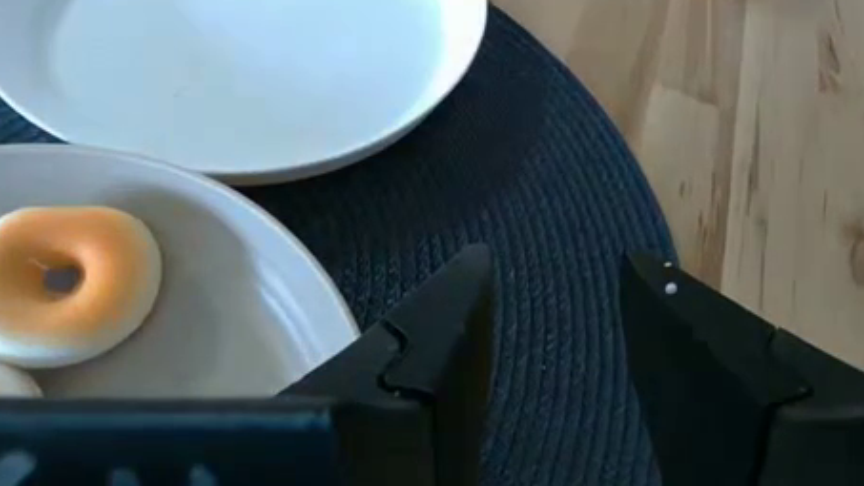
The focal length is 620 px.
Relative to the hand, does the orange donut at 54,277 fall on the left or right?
Hmm, left.
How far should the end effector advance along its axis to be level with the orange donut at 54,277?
0.056 metres ahead.
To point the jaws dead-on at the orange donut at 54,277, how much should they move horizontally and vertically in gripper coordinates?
The gripper should go 0.141 metres left and 0.032 metres down.
